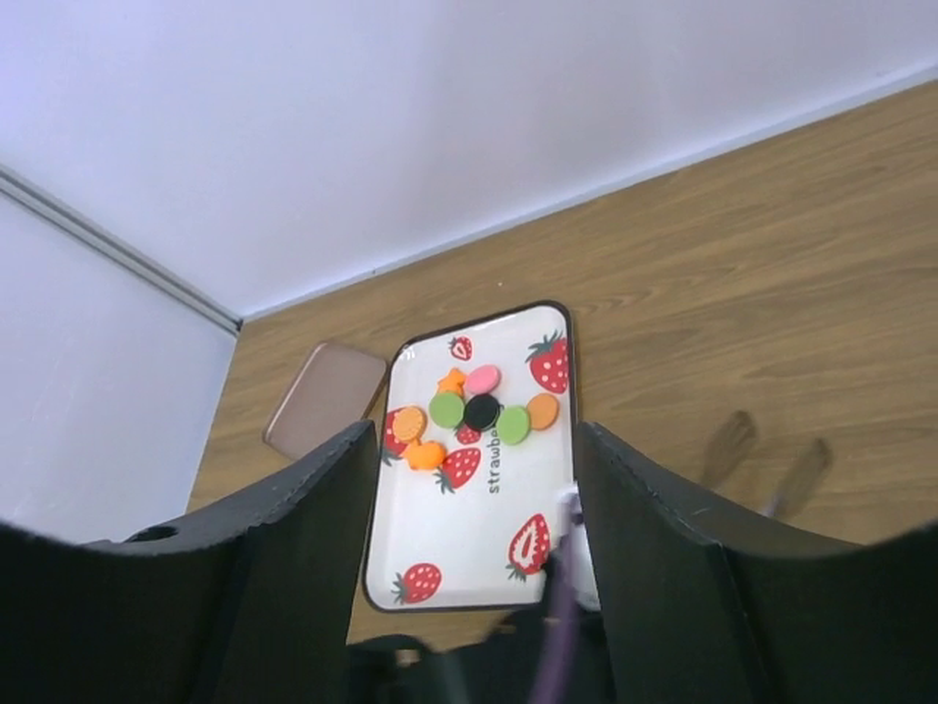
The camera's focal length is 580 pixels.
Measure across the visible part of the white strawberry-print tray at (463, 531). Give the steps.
Physical size ≈ 34.9 cm
Edge pixels: (458, 607), (494, 316)
Size in pixels = √((494 - 458)² + (607 - 316)²) = 293 px
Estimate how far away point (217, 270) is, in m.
1.002
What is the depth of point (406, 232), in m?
0.890
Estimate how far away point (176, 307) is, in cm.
103.5
